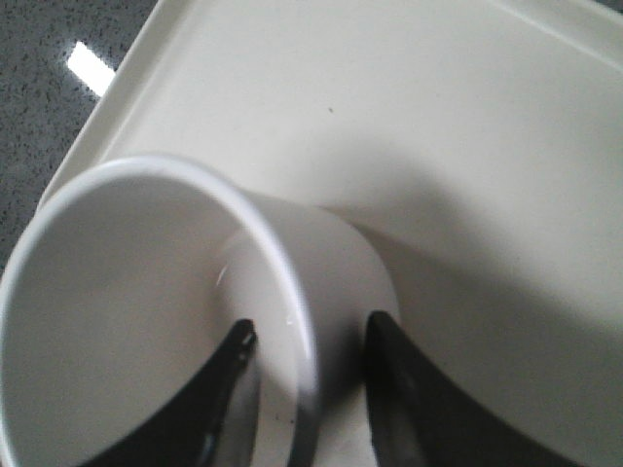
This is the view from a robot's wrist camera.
Question: Depth of the spot at <149, 96> from the viewer in mm?
Answer: 235 mm.

Question: Is the spot at <308, 429> less than 40 mm from the camera? (Y/N)
Answer: N.

Question: checking depth order, the spot at <337, 320> or the spot at <333, 212> nearer the camera?
Answer: The spot at <337, 320>.

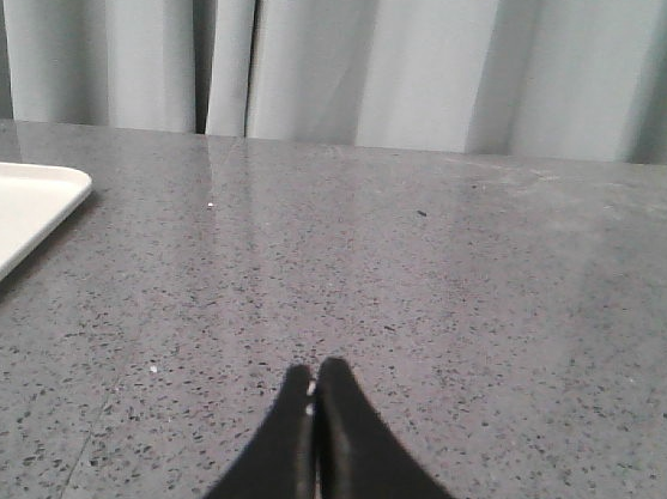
Question: Depth of the spot at <61, 265> from the viewer in mm?
Answer: 334 mm.

Question: Is the spot at <295, 30> less than 1000 mm from the camera? (Y/N)
Answer: Y.

Question: checking depth order, the spot at <420, 340> or the spot at <570, 64> nearer the camera?
Answer: The spot at <420, 340>.

